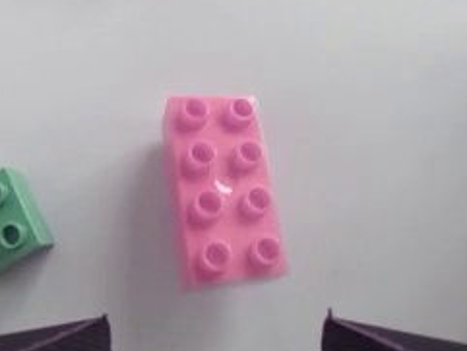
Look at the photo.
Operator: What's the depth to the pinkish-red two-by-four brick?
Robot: Around 14.6 cm.
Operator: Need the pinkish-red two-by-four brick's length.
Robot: Around 6.3 cm.
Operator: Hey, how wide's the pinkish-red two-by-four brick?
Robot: Around 3.3 cm.
